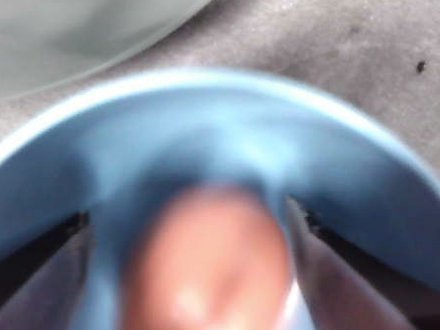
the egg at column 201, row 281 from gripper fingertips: 2.5 cm.
